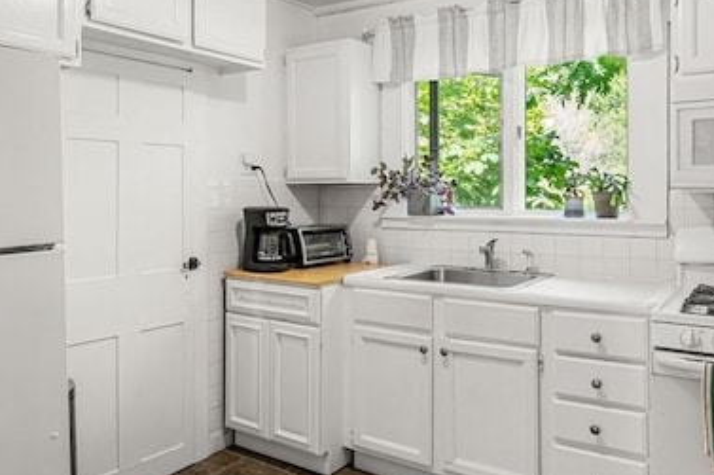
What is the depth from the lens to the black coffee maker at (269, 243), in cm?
327.9
